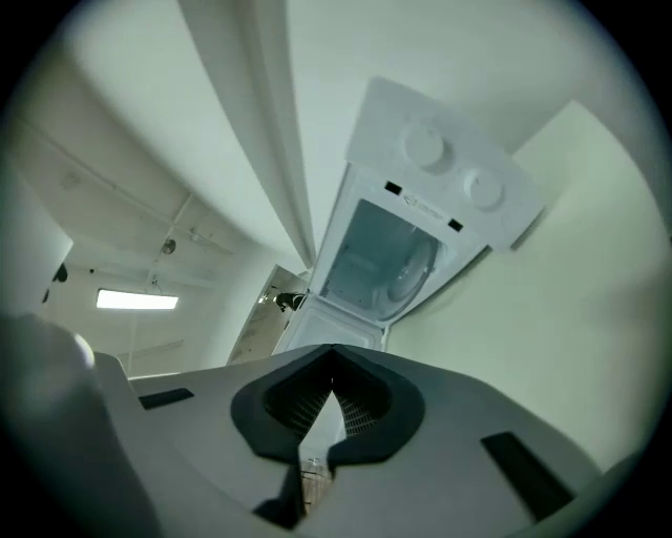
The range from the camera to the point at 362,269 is 565mm.
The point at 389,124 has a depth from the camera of 119mm.
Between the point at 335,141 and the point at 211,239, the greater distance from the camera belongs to the point at 211,239.
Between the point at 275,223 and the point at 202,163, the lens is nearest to the point at 202,163.
